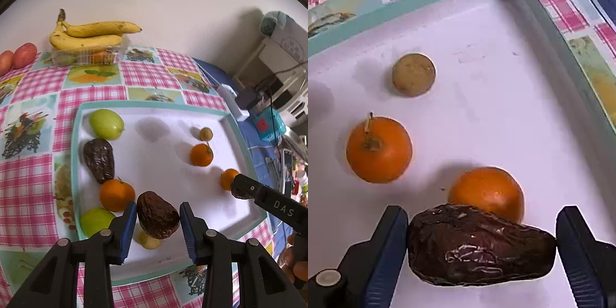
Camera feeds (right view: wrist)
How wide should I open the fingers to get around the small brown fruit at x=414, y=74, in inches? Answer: 1.1 inches
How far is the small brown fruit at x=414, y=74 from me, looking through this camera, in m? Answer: 0.186 metres
